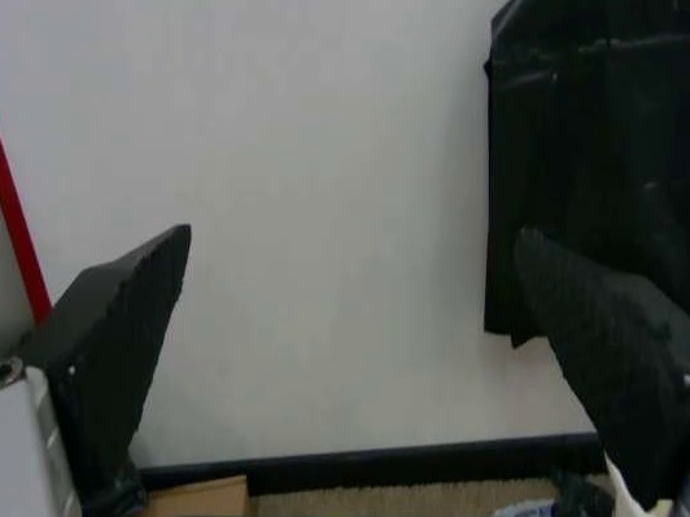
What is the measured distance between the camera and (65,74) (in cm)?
48.3

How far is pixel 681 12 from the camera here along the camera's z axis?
424 millimetres

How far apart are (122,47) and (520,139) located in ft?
1.507

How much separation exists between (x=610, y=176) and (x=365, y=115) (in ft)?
0.887

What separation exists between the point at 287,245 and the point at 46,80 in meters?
0.334

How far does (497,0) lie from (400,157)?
16.3 centimetres

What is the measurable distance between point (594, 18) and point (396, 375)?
39.2cm

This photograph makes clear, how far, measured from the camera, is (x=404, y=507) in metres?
0.635

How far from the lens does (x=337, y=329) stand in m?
0.583

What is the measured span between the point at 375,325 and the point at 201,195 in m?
0.265

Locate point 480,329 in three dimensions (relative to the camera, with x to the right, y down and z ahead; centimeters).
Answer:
(18.2, 7.1, 58.3)

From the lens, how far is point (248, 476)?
2.142 ft

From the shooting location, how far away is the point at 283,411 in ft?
2.051

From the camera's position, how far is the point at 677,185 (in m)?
0.472

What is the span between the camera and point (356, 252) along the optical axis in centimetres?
54.9

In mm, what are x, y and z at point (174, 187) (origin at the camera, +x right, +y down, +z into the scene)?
(-218, -69, 524)

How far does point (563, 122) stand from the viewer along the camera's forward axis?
1.489ft

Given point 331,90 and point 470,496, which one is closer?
point 331,90

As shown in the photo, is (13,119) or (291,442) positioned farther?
(291,442)

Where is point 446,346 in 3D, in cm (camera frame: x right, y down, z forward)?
(13.9, 9.0, 59.0)

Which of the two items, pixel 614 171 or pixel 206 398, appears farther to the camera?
pixel 206 398
